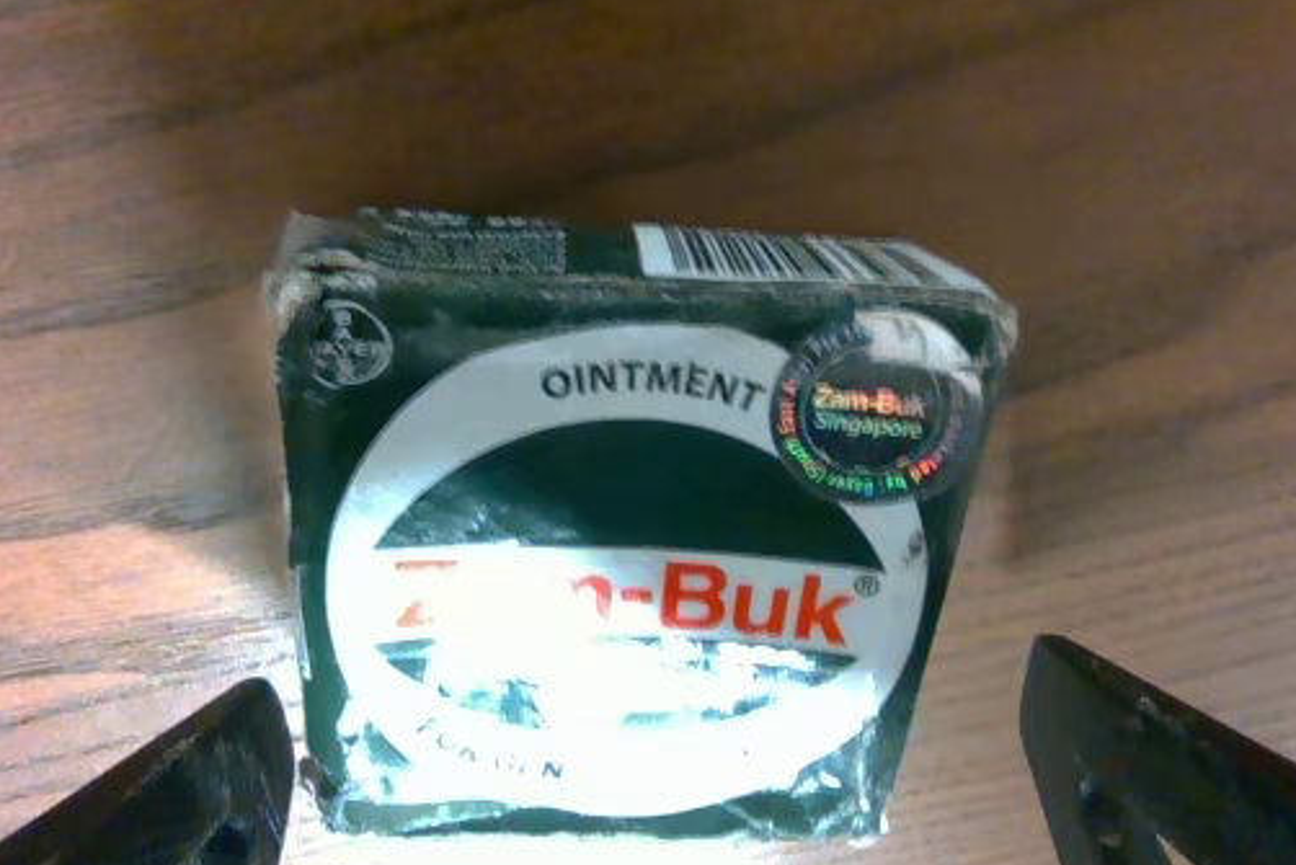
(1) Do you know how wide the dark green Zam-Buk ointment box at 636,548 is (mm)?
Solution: 63mm
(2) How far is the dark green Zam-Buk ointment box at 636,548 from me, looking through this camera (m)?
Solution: 0.078m
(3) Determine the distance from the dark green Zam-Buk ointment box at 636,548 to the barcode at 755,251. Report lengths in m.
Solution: 0.030m
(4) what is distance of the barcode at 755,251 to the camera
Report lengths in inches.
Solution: 3.1in
